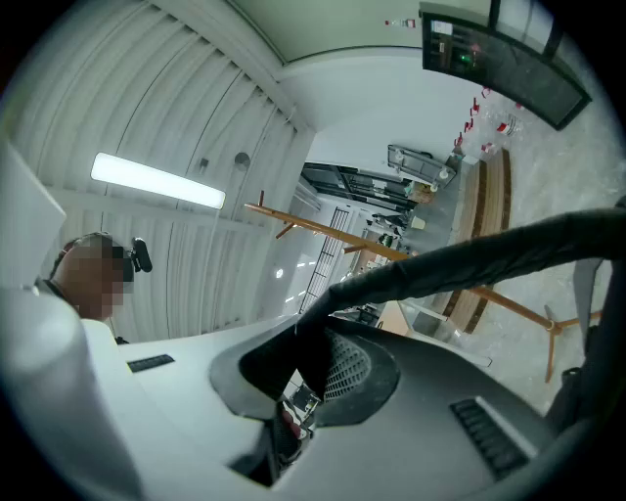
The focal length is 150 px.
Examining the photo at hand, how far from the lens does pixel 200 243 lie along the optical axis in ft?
5.219

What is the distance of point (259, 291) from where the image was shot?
102.99 inches

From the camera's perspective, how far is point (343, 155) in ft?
9.133

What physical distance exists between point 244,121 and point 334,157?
6.904 ft

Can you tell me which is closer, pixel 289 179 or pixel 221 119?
pixel 221 119

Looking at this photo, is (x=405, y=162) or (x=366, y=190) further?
(x=366, y=190)

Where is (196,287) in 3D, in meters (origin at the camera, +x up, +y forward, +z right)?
(-0.560, 1.698, -1.588)

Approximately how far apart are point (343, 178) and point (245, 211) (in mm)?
3667

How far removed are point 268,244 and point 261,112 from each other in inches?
79.45

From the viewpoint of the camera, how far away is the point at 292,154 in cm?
231.3

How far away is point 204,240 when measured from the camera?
1641 millimetres

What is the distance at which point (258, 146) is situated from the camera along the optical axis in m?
1.797

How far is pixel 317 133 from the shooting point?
7.748 feet

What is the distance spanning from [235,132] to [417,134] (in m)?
2.385

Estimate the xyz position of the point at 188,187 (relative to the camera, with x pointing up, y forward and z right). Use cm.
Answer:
(52.2, 102.9, -108.5)

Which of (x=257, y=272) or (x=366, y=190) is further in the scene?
(x=366, y=190)

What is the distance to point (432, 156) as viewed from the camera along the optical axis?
166.4 centimetres
